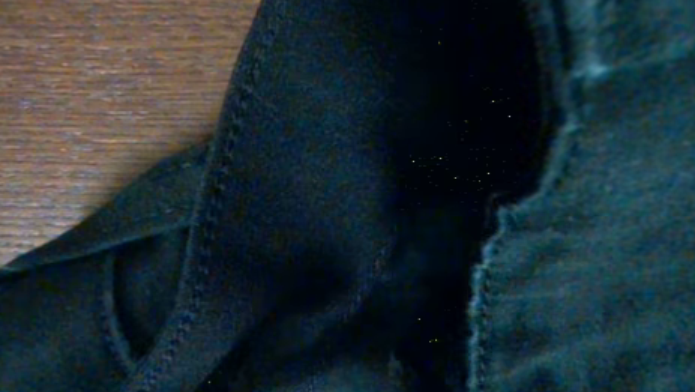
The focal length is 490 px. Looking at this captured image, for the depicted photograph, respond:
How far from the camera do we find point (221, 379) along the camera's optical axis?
0.252ft

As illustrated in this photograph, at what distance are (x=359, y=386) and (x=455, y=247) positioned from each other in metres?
0.037

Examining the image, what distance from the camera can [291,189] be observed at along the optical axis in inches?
3.60

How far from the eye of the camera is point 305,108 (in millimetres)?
90

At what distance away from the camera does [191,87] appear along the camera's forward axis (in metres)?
0.106

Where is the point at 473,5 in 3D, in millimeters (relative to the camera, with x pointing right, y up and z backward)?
(24, 37, -95)

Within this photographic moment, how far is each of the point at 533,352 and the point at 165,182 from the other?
9.0 cm

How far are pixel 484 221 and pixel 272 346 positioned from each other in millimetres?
50

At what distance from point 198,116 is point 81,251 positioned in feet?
0.135

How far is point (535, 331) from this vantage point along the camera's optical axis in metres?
0.107

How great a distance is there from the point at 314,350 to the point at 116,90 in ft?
0.236

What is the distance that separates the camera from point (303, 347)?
100mm

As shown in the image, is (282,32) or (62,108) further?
(62,108)

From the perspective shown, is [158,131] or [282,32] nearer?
[282,32]

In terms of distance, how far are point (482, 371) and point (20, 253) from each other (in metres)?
0.112

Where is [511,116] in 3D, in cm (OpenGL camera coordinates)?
(3.3, 1.6, -10.0)

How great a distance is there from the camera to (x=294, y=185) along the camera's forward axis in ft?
0.301

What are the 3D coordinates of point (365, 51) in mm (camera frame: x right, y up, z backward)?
(3, 27, -92)

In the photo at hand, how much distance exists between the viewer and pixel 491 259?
0.337 ft

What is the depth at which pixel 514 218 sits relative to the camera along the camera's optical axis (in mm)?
100
